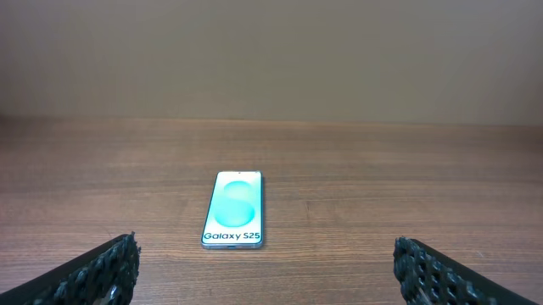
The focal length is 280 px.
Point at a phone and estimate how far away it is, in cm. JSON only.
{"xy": [234, 219], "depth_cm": 33.6}
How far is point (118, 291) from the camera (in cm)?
8.4
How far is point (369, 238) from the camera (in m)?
0.328
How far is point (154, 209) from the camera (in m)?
0.357
